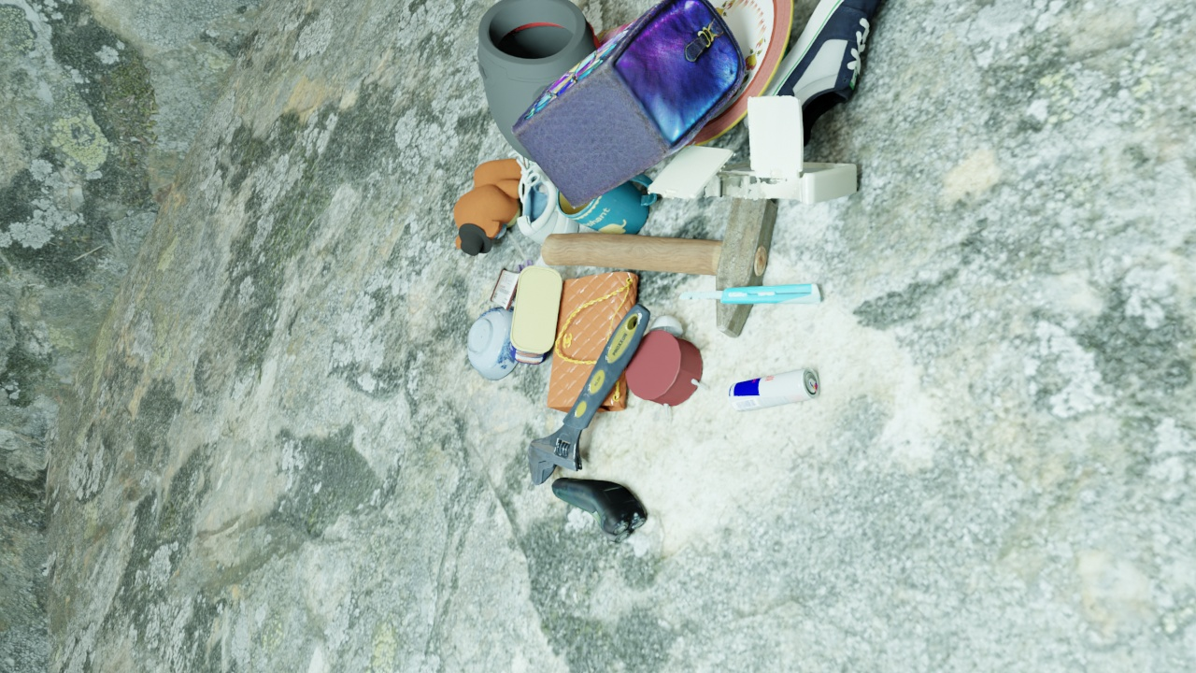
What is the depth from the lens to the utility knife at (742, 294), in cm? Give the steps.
Edge pixels: (680, 295), (821, 293)
True size across the view ~ 15.0 cm
Size in the image = sqrt((821 - 680)**2 + (295 - 293)**2) = 141 px
Focal length ~ 860 px
Depth = focal length * true size / size in the image = 860 * 15.0 / 141 = 91.5 cm
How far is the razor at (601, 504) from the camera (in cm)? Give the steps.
Edge pixels: (556, 479), (627, 537)
True size across the view ~ 11.0 cm
Size in the image = sqrt((627 - 556)**2 + (537 - 479)**2) = 92 px
Depth = focal length * true size / size in the image = 860 * 11.0 / 92 = 102.8 cm
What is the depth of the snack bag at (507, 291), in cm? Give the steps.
Edge pixels: (509, 269), (499, 307)
True size across the view ~ 5.6 cm
Size in the image = sqrt((509 - 499)**2 + (307 - 269)**2) = 39 px
Depth = focal length * true size / size in the image = 860 * 5.6 / 39 = 123.5 cm
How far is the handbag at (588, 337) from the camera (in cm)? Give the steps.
Edge pixels: (614, 271), (600, 412)
True size across the view ~ 17.9 cm
Size in the image = sqrt((614 - 600)**2 + (412 - 271)**2) = 142 px
Depth = focal length * true size / size in the image = 860 * 17.9 / 142 = 108.4 cm
